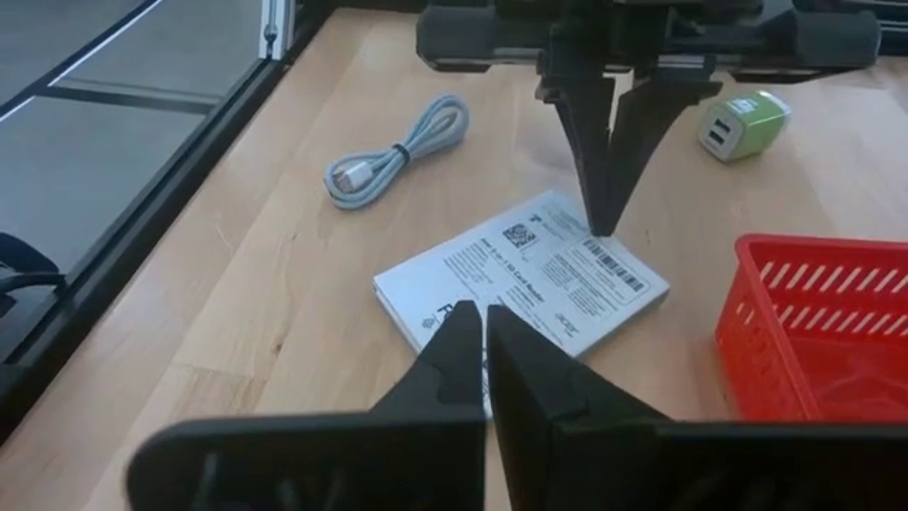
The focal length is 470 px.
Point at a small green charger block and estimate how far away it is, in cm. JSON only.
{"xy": [745, 121], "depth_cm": 28.1}
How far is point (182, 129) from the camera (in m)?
1.53
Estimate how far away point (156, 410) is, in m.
0.19
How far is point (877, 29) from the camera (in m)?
0.18
